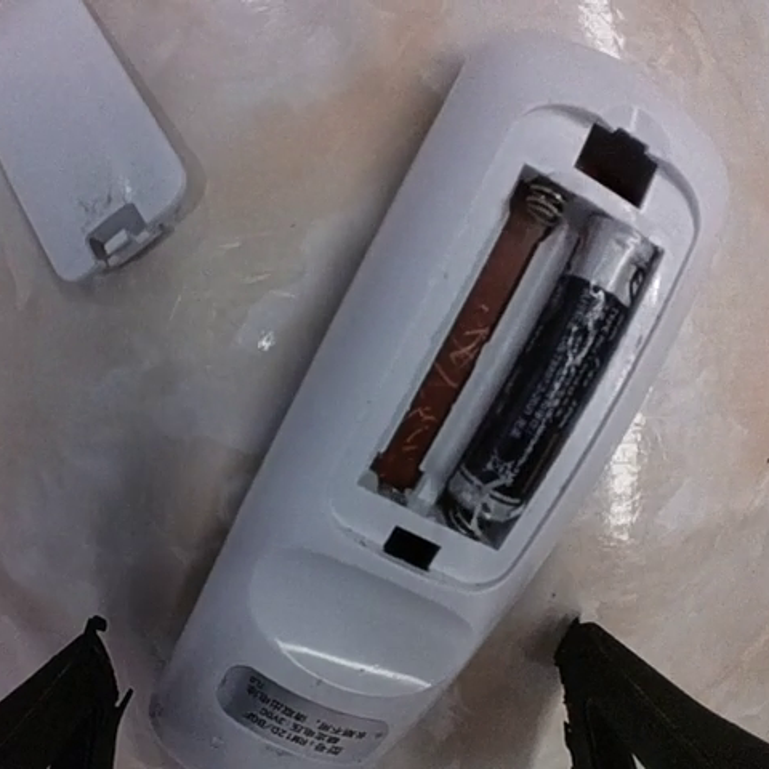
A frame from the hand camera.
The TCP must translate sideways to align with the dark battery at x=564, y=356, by 3 centimeters right.
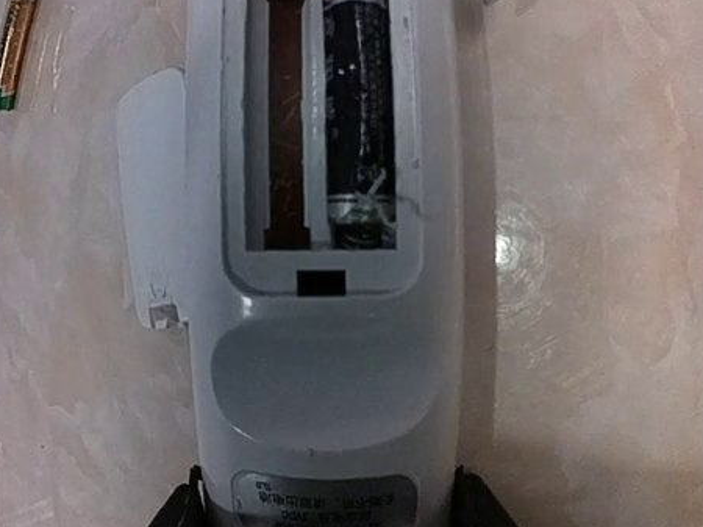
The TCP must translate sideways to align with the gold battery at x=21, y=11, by 10 centimeters left.
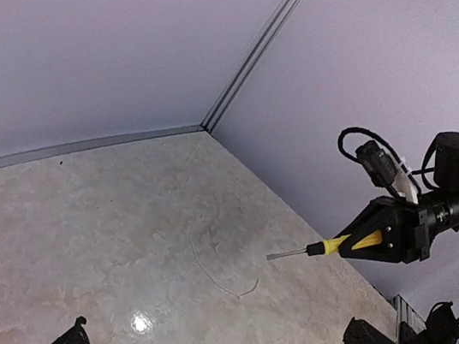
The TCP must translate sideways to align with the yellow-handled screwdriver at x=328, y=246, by 13 centimeters right.
